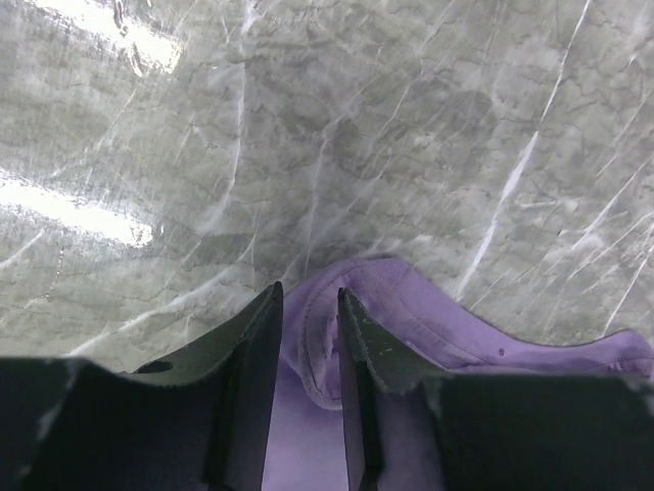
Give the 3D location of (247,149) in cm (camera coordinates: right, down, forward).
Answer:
(-2.9, -3.7, 15.1)

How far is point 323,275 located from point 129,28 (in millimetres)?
114

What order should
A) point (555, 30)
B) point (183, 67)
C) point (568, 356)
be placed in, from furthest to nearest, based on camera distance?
point (568, 356)
point (555, 30)
point (183, 67)

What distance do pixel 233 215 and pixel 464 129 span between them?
0.103 m

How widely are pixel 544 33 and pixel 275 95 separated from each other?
0.113 meters

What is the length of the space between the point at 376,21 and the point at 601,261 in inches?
6.86

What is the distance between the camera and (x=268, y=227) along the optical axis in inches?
6.47

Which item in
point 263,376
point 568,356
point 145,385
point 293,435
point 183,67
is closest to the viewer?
point 145,385

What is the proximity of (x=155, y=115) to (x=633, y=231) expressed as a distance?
0.787ft

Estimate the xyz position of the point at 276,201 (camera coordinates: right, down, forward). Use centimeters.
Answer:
(-2.0, -1.9, 16.1)

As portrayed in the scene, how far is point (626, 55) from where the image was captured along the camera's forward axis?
0.571 ft

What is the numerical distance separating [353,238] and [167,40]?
0.102 metres

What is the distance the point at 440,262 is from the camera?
19.1 centimetres

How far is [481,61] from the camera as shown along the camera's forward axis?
0.160m

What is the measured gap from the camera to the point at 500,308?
0.691 feet

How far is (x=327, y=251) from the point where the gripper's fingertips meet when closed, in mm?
31

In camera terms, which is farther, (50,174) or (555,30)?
(555,30)

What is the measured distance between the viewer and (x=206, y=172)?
151 millimetres

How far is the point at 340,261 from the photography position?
177mm

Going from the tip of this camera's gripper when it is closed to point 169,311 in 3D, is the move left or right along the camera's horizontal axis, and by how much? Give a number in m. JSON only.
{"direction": "left", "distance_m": 0.060}

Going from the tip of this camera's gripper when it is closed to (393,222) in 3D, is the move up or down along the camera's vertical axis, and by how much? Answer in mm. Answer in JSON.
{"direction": "up", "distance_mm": 29}

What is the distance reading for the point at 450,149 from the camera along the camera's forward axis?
0.171 m

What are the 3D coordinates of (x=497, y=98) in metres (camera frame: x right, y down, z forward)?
(0.072, -0.063, 0.167)

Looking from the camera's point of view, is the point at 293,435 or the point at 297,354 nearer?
the point at 297,354

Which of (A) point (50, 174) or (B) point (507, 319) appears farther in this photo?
(B) point (507, 319)

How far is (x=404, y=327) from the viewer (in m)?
0.193

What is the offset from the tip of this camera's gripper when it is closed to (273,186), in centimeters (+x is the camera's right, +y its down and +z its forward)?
(-1.5, -4.2, 1.0)
